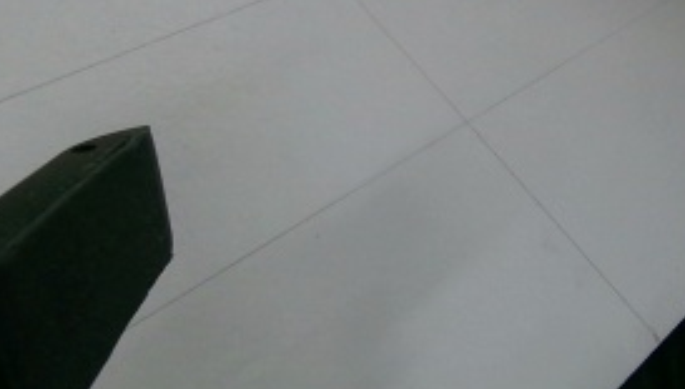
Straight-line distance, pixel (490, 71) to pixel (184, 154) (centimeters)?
12.8 centimeters.
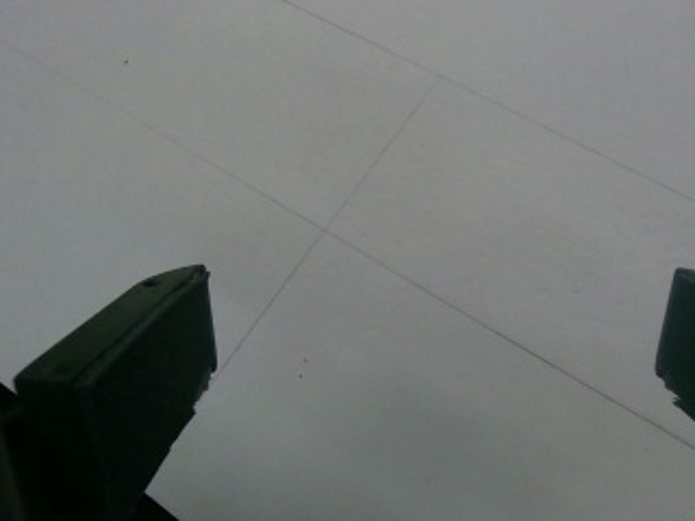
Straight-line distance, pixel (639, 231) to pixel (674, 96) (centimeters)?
7.4 centimeters.
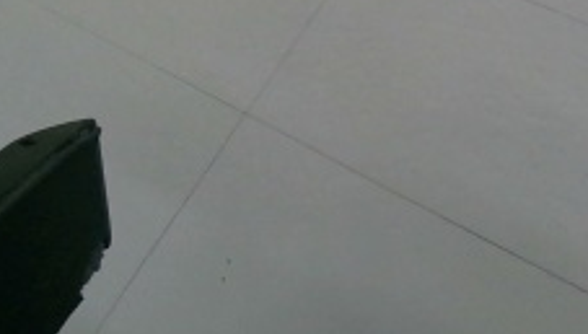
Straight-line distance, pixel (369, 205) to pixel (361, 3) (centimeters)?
8.0 centimeters.
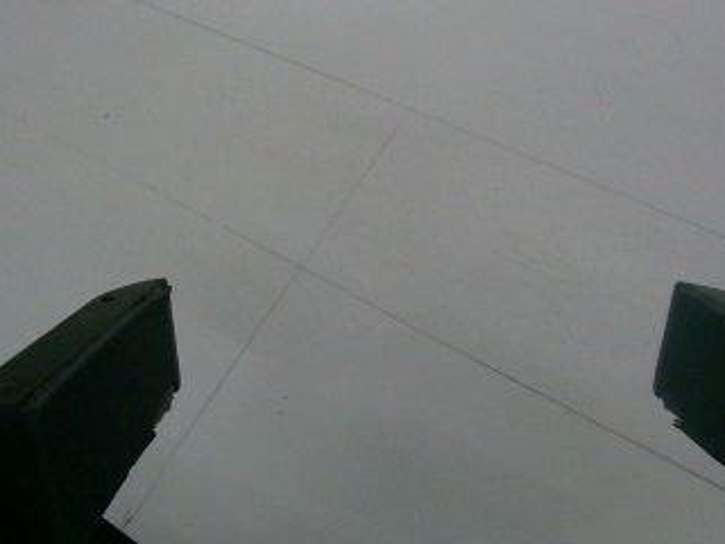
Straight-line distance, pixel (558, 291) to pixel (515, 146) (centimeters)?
6.9 centimeters.
